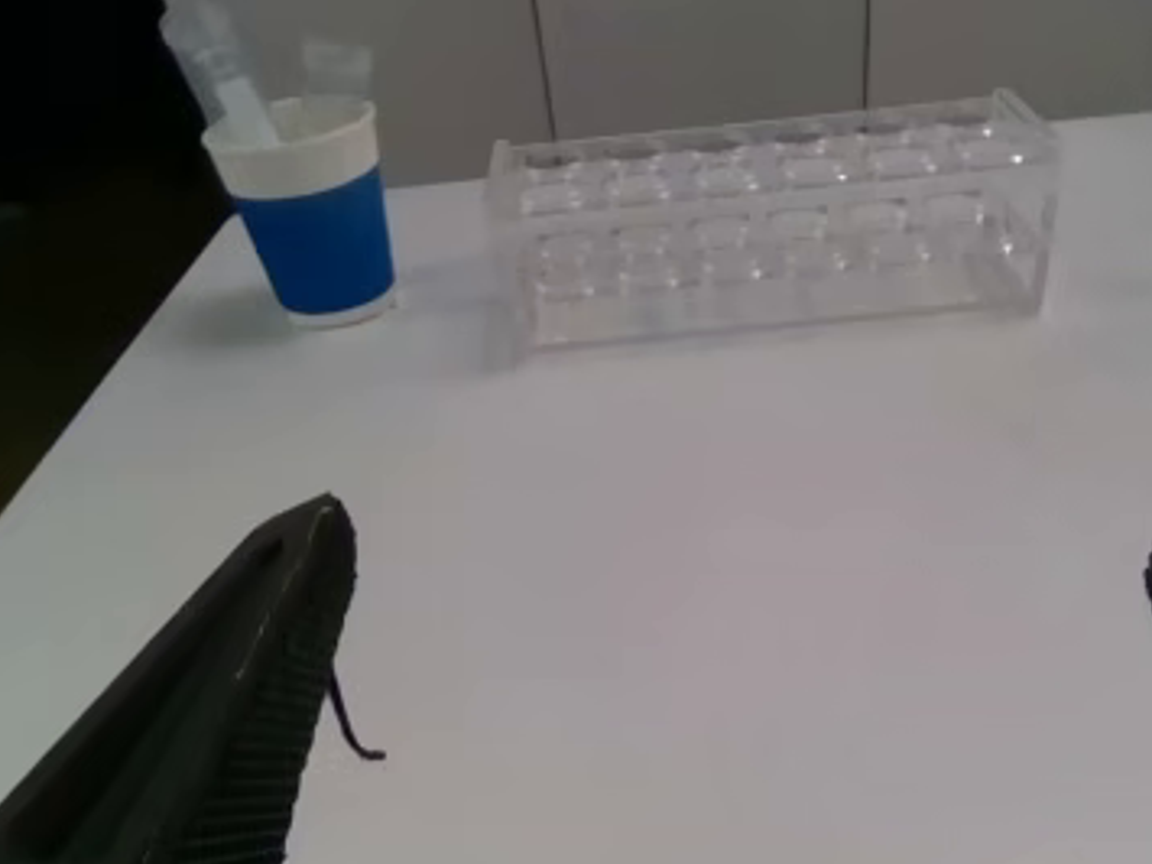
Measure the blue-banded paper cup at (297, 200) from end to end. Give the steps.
True size ~ 10.1 cm
Edges: (285, 101), (312, 323)
Apparent size = sqrt((312 - 285)**2 + (323 - 101)**2) = 224 px
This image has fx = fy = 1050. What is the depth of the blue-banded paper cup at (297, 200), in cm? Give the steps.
Depth = focal length * true size / apparent size = 1050 * 10.1 / 224 = 47.3 cm
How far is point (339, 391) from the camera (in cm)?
46.8
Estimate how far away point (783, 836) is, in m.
0.267
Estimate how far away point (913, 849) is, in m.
0.260
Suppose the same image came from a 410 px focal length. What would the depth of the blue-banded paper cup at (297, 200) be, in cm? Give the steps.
Depth = focal length * true size / apparent size = 410 * 10.1 / 224 = 18.5 cm
